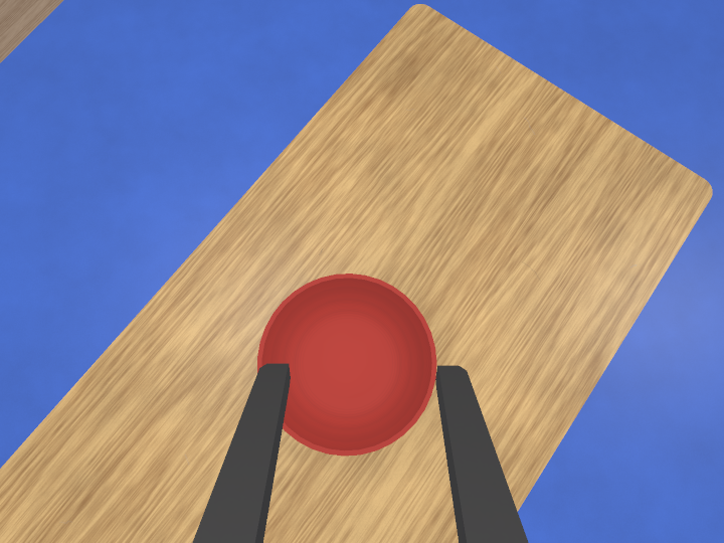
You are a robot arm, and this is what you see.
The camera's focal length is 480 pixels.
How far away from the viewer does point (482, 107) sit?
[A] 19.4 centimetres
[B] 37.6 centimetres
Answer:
[B] 37.6 centimetres
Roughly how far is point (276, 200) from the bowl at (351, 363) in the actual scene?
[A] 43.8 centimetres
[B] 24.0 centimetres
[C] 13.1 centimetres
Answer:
[C] 13.1 centimetres
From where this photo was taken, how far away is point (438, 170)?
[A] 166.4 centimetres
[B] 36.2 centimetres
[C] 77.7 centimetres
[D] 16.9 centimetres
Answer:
[B] 36.2 centimetres
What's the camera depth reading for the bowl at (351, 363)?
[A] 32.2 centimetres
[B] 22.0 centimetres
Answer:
[A] 32.2 centimetres
